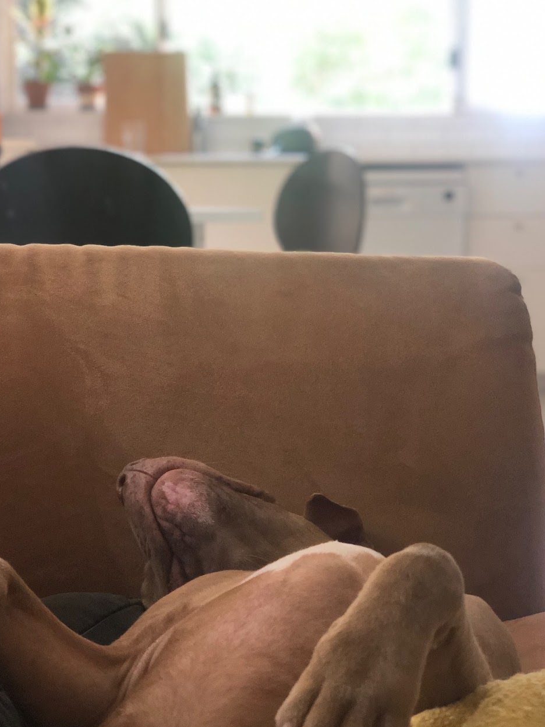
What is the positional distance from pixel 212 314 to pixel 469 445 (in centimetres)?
32

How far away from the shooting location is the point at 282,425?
3.78 ft

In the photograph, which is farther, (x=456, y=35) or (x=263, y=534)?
(x=456, y=35)

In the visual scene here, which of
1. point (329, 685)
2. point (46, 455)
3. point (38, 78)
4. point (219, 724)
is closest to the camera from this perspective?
point (329, 685)

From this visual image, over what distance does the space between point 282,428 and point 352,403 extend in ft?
0.27

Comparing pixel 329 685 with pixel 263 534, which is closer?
pixel 329 685

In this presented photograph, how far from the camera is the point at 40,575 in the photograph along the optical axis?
1123 millimetres

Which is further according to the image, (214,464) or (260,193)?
(260,193)

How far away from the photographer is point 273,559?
1.03m

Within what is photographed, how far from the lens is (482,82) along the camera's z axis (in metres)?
5.60

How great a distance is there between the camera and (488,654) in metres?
0.88

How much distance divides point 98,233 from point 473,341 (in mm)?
1008

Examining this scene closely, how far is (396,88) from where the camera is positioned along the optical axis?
18.3ft

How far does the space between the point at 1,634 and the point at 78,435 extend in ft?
1.18

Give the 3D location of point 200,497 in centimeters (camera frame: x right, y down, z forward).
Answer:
(-7, 12, 98)

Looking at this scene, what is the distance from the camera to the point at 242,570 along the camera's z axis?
1.00 m

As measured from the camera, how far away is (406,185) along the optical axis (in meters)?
4.96

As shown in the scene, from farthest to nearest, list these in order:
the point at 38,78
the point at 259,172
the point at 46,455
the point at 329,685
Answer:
the point at 38,78 > the point at 259,172 > the point at 46,455 > the point at 329,685

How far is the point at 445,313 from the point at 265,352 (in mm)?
216

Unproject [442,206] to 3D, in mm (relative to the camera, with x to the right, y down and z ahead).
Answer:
(790, -727, 4972)

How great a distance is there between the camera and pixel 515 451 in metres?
1.20

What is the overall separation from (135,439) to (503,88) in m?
4.90

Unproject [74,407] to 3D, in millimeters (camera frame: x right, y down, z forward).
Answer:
(-211, 47, 1130)
